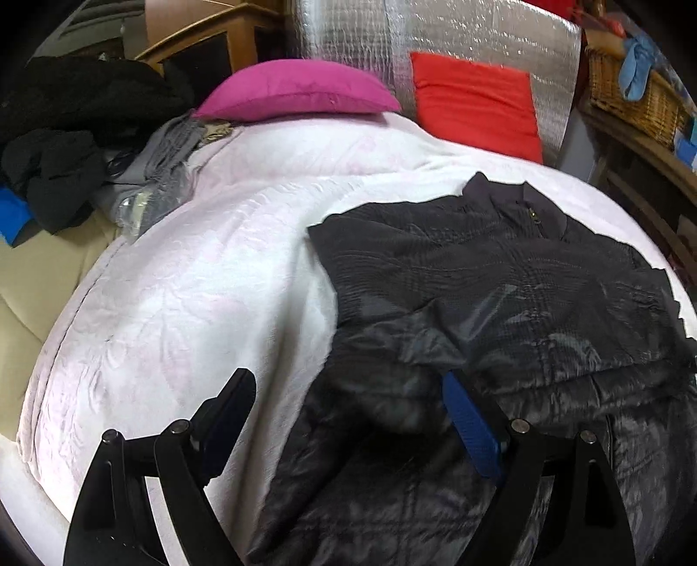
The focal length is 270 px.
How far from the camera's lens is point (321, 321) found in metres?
0.205

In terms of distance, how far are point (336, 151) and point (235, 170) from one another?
19.5 centimetres

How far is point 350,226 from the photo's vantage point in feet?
0.812

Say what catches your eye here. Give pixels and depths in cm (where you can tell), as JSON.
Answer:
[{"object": "wicker basket", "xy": [659, 115]}, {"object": "red pillow", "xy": [474, 100], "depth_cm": 51.9}, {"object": "dark quilted jacket", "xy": [500, 304], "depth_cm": 15.7}, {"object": "white bed cover", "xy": [196, 283], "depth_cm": 24.3}, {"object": "pink pillow", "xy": [296, 91], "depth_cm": 35.0}, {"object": "silver foil panel", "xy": [435, 31]}]

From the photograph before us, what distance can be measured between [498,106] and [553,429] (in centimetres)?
79.4

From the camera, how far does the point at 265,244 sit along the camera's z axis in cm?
27.2

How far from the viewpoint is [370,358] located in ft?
0.444

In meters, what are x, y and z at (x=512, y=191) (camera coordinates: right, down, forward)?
(0.247, -0.163, 0.322)

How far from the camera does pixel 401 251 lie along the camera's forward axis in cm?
21.5

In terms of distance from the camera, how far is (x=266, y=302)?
0.218 meters

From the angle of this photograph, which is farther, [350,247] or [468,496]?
[350,247]

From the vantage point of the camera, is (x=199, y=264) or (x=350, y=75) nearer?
(x=199, y=264)

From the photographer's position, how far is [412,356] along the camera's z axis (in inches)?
5.49

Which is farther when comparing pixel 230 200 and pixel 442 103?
pixel 442 103

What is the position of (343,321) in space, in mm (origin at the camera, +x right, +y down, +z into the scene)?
(-3, 13, 157)

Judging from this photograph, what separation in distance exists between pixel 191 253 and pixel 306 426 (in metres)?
0.259

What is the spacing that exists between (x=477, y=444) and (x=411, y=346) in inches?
2.98

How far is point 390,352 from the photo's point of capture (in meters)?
0.139
